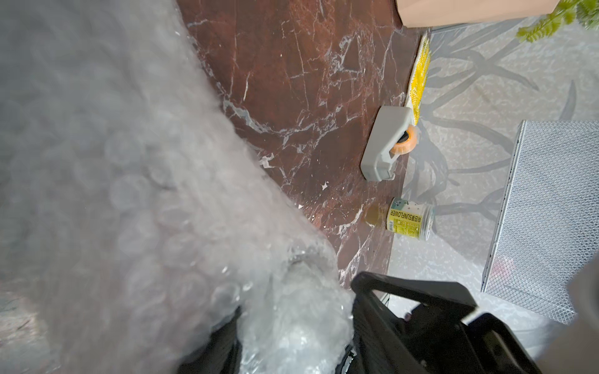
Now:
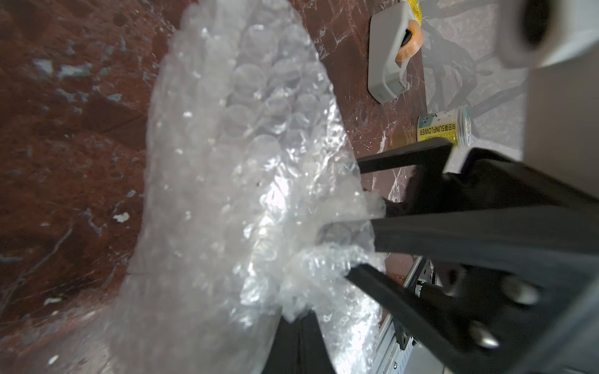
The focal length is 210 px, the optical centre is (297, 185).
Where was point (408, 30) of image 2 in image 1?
[406, 132]
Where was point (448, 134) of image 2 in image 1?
[413, 225]
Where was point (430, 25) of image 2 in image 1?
[423, 125]
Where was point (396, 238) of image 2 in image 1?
moved
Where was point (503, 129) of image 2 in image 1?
[456, 234]
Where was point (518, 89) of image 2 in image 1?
[474, 207]
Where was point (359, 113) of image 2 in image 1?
[346, 184]
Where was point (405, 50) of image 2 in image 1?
[399, 147]
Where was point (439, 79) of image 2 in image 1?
[418, 170]
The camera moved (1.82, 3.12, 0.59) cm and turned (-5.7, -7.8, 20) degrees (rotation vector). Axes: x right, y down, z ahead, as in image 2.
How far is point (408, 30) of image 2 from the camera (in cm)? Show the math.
In image 1: (406, 132)
Lens distortion: small, but non-square pixels can throw off triangulation
Depth ≈ 29.3 cm
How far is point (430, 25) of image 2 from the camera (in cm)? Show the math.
In image 1: (423, 125)
Lens distortion: small, but non-square pixels can throw off triangulation
Depth ≈ 53.1 cm
